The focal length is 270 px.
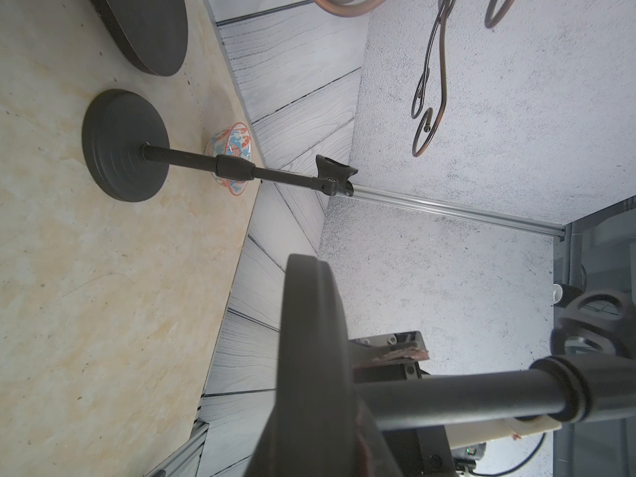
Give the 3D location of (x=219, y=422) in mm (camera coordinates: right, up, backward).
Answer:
(-276, -483, -715)

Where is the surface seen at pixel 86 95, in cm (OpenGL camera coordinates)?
(-22.5, 12.9, -26.2)

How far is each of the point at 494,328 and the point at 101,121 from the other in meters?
0.968

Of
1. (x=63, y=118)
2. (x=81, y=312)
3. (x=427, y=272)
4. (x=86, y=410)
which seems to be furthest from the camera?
(x=427, y=272)

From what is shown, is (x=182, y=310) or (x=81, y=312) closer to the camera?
(x=81, y=312)

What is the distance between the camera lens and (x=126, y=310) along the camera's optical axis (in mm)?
353

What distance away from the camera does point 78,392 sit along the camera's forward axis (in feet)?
0.980

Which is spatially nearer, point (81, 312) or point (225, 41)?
point (81, 312)

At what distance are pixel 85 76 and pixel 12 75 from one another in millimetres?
60

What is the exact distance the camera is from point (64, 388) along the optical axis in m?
0.280

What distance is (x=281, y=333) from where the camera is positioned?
0.082 meters

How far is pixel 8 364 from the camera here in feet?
0.741

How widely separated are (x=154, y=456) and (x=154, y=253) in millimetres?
379

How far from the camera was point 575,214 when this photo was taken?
785 mm

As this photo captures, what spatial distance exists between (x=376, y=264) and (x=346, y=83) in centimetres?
48.1

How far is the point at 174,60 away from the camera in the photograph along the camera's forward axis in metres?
0.345

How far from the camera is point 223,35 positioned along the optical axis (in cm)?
49.8

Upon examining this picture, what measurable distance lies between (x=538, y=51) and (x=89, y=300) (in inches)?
27.65

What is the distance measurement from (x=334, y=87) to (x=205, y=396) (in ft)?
2.635

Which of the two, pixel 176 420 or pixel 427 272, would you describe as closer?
pixel 176 420

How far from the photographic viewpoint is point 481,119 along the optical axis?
0.563m

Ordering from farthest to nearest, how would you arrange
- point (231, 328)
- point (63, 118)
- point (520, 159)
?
point (231, 328) > point (520, 159) > point (63, 118)

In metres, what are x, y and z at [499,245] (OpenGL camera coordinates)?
(0.573, -0.024, -0.856)
